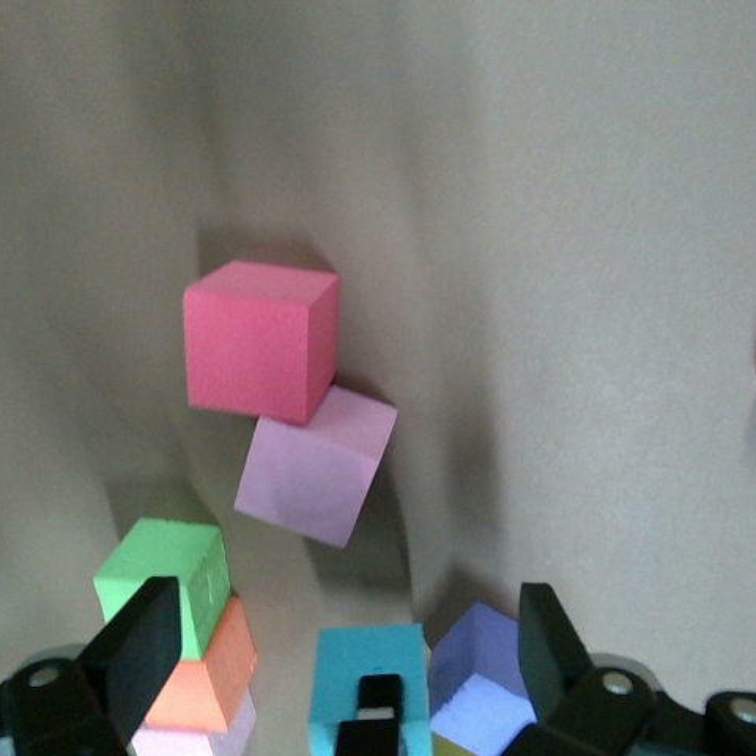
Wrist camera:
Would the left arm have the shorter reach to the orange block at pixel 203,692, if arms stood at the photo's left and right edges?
yes

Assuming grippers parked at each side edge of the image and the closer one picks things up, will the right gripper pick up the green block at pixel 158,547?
no

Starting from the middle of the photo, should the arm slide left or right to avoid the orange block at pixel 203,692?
right

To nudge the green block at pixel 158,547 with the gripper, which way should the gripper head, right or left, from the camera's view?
left

